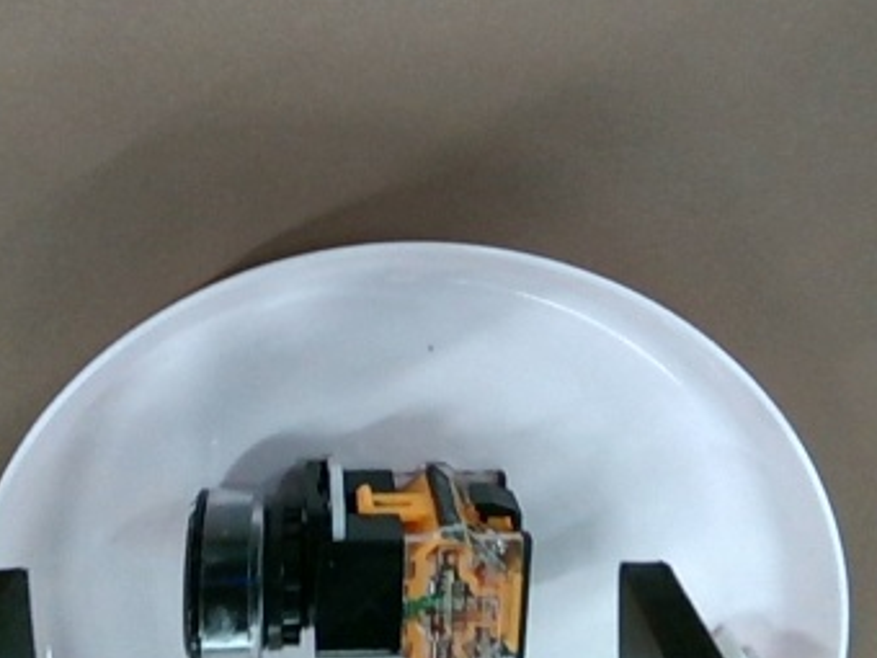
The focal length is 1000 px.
Question: I'm aiming for the plate at (x=398, y=357): left or right from here?
Answer: right

Question: how far is the plate at (x=398, y=357) in front of gripper along the direction its pointing
Measure in centimetres.
Answer: 4.7

Question: Looking through the wrist camera, do I go up or down to face the plate at (x=398, y=357) head-on?
Answer: up

